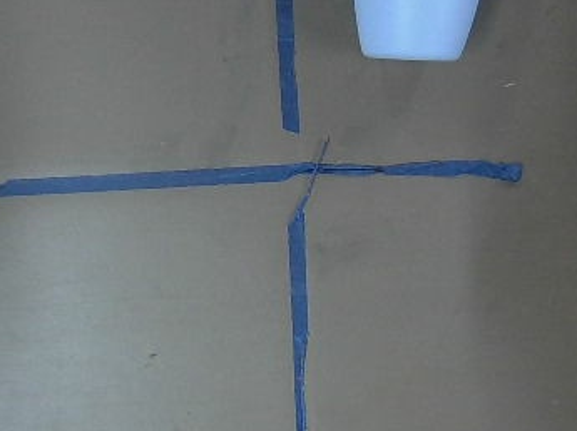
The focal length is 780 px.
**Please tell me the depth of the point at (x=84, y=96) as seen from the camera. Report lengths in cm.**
46.2 cm.

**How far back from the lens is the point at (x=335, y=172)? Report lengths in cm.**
46.7 cm.

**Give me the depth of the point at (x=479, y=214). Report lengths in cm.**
47.0 cm.

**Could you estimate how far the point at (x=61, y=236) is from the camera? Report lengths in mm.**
470 mm.

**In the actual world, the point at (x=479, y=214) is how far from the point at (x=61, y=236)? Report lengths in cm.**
25.3 cm.

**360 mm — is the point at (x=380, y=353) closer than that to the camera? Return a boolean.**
False

